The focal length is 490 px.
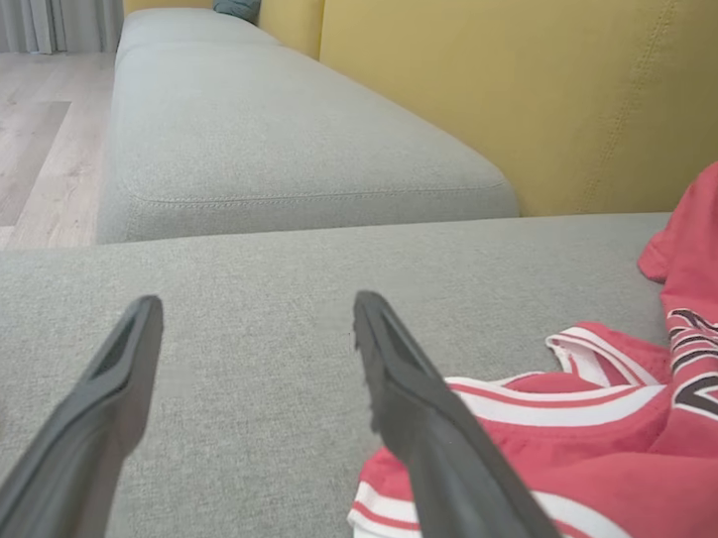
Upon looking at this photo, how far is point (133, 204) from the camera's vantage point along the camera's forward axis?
1.714 ft

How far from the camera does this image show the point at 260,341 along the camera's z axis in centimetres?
27.6

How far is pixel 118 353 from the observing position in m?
0.08

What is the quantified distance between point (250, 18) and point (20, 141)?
117.1 cm

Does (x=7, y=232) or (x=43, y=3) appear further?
(x=43, y=3)

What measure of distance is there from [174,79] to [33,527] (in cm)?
97.1

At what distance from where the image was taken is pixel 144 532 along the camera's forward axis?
173mm

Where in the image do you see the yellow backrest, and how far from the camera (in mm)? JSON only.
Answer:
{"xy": [573, 57], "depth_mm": 681}

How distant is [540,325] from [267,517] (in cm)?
21.3

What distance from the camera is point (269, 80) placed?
0.93 meters

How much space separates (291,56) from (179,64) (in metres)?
0.36

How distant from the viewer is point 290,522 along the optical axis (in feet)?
0.62

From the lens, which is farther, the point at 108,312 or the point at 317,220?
the point at 317,220

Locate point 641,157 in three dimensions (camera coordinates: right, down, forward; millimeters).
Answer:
(344, -140, 674)

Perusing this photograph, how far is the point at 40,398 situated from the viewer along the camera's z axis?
8.40 inches

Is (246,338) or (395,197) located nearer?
(246,338)

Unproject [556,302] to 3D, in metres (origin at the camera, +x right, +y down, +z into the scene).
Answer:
(0.129, 0.023, 0.356)

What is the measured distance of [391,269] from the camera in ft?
1.21
